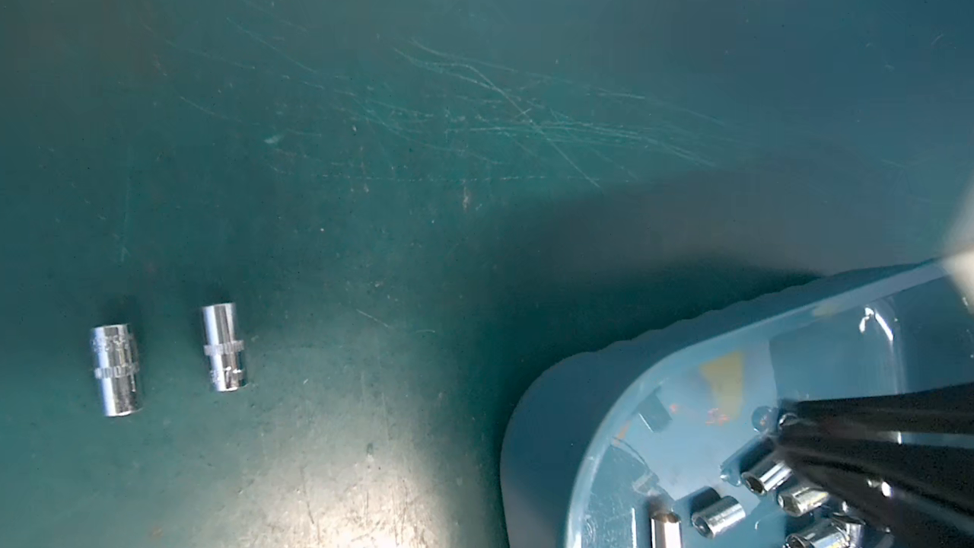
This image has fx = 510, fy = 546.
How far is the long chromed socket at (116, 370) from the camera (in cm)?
14.2
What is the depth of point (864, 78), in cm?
24.2
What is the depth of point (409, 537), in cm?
18.7
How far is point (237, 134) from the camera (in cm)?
16.2
